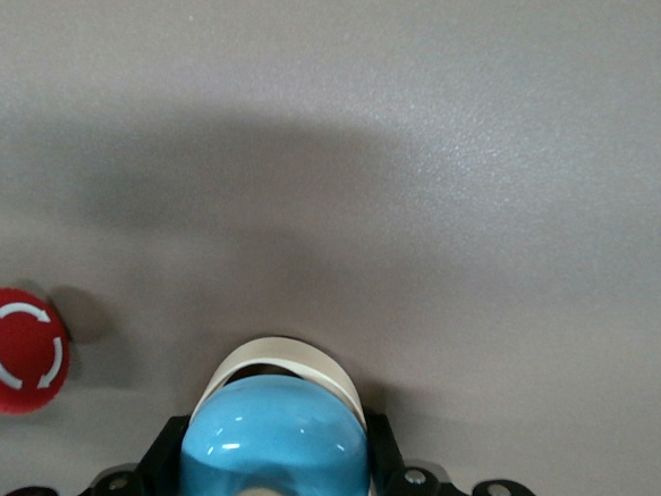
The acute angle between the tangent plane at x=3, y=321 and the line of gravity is 8°.
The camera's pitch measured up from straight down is 10°.
